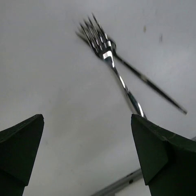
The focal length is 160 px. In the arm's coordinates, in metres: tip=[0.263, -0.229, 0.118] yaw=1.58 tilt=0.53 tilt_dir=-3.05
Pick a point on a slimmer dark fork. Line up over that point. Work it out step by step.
Slimmer dark fork: at (148, 83)
Spot straight below the gripper: (91, 85)
Error right in the picture ≈ 0.089 m
Error up in the picture ≈ 0.002 m
Picture right, in the arm's axes = (cos(yaw), sin(yaw)) = (cos(1.58), sin(1.58)) = (-0.009, 1.000)
Picture up, in the arm's axes = (-sin(yaw), cos(yaw)) = (-1.000, -0.009)
Move = error right × picture right + error up × picture up = 0.089 × (-0.009, 1.000) + 0.002 × (-1.000, -0.009) = (-0.003, 0.089) m
Goal = tip + move = (0.263, -0.229) + (-0.003, 0.089) = (0.260, -0.140) m
Length of the move = √((-0.003)² + 0.089²) = 0.089 m
Already lined up (within 0.02 m)? 0.089 ≥ 0.02, so no
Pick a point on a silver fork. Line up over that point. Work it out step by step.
Silver fork: at (113, 65)
Spot straight below the gripper: (91, 85)
Error right in the picture ≈ 0.033 m
Error up in the picture ≈ 0.031 m
Picture right, in the arm's axes = (cos(yaw), sin(yaw)) = (cos(1.58), sin(1.58)) = (-0.009, 1.000)
Picture up, in the arm's axes = (-sin(yaw), cos(yaw)) = (-1.000, -0.009)
Move = error right × picture right + error up × picture up = 0.033 × (-0.009, 1.000) + 0.031 × (-1.000, -0.009) = (-0.031, 0.033) m
Goal = tip + move = (0.263, -0.229) + (-0.031, 0.033) = (0.232, -0.196) m
Length of the move = √((-0.031)² + 0.033²) = 0.045 m
Already lined up (within 0.02 m)? 0.045 ≥ 0.02, so no
